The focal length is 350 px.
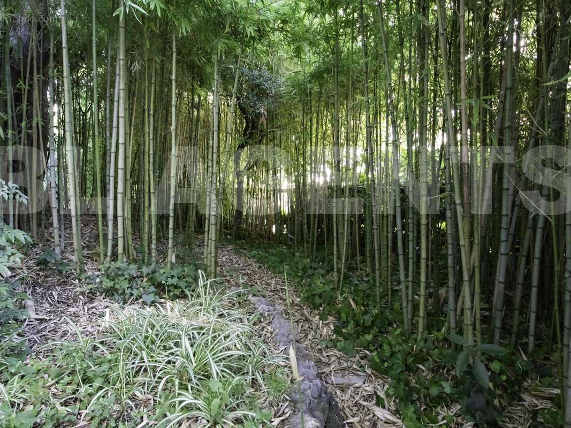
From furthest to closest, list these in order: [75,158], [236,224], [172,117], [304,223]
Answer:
[236,224] → [304,223] → [75,158] → [172,117]

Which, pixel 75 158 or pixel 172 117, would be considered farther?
pixel 75 158

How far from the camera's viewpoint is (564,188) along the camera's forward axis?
1.38 metres

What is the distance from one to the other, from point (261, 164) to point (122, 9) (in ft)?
8.77

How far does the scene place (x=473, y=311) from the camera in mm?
1651

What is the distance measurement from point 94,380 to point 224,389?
1.66ft

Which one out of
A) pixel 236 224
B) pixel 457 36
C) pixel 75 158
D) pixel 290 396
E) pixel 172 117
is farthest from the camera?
pixel 236 224

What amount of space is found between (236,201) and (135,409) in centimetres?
346

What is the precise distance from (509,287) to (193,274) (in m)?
1.98

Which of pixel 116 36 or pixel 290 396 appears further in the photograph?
pixel 116 36

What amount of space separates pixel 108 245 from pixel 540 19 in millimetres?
2577

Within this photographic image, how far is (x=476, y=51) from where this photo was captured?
1455 millimetres

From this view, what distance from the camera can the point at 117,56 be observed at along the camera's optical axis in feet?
6.88

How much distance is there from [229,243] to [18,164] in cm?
211

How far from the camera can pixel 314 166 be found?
357cm

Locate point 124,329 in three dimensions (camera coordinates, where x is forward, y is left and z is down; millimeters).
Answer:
(1594, 739, 533)

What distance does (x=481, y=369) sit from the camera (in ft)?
4.00

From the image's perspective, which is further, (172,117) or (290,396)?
(172,117)

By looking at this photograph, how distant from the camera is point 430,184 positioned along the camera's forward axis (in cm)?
222

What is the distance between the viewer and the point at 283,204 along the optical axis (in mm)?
4367

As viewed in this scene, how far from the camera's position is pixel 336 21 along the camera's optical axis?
2.22 meters

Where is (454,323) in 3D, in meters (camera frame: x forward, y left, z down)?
(1.56, -0.76, 0.49)

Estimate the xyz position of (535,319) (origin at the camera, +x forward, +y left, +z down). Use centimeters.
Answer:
(163, -117, 50)
